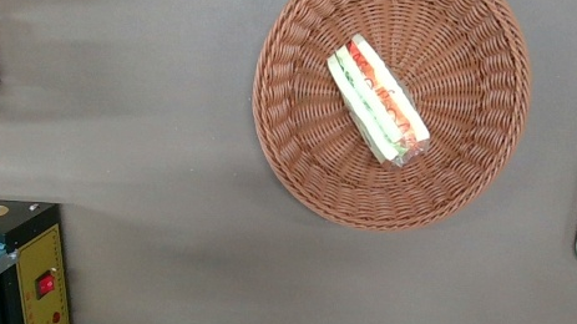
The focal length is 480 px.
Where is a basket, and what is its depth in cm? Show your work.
Pixel: (445, 33)
Endpoints: (253, 89), (529, 89)
Size in pixels = 529 - 253 = 276 px
Physical size ≈ 29.1 cm
Depth = focal length * physical size / size in pixels = 480 * 29.1 / 276 = 50.6 cm
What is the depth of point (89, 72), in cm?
56.2
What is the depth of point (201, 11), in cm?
54.0
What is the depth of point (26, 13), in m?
0.542
